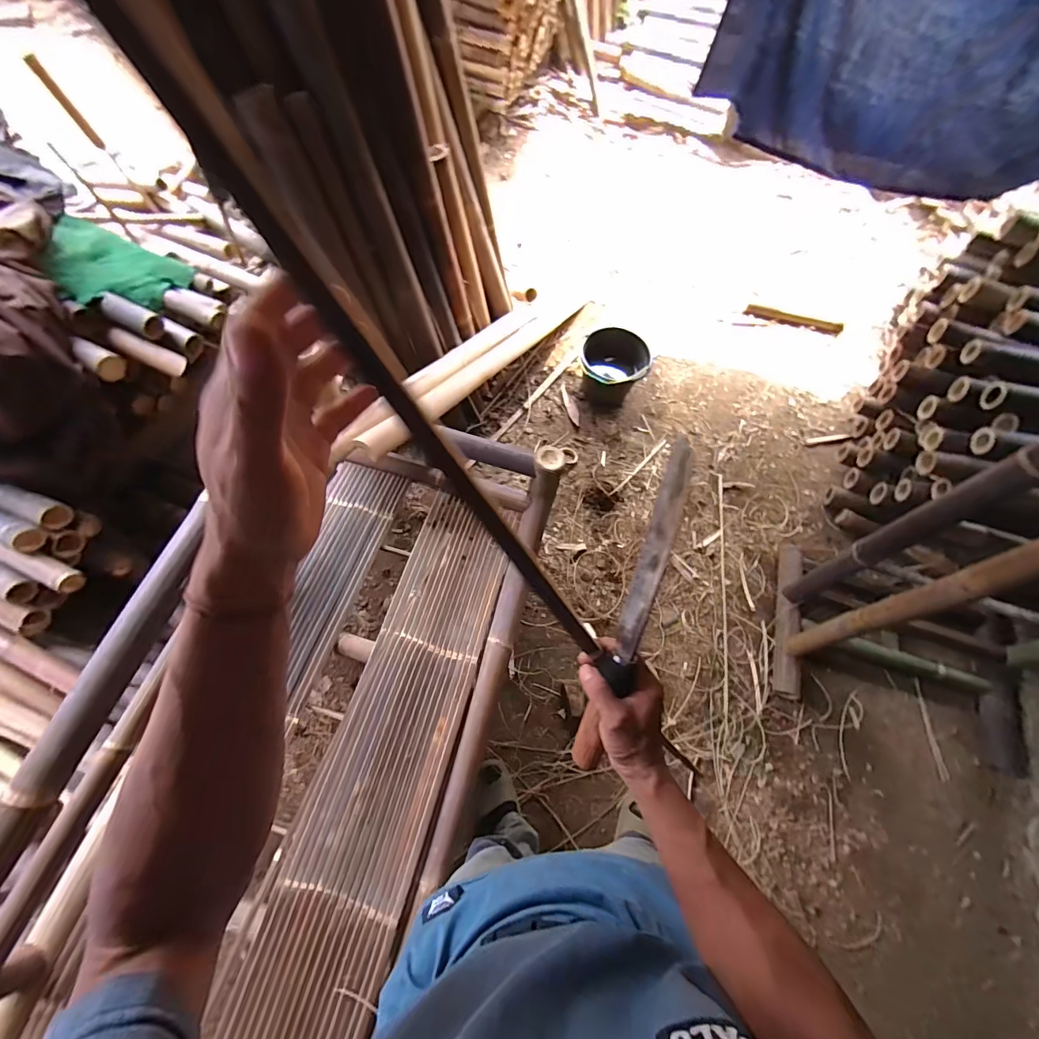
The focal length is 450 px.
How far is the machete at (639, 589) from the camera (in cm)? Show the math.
Opposite edges: (681, 435), (587, 770)
Real span ≈ 32.7 cm
Apparent span = sqrt((681 - 587)^2 + (770 - 435)^2) = 348 px
Distance from the camera = focal length * real span / apparent span = 450 * 32.7 / 348 = 42.3 cm
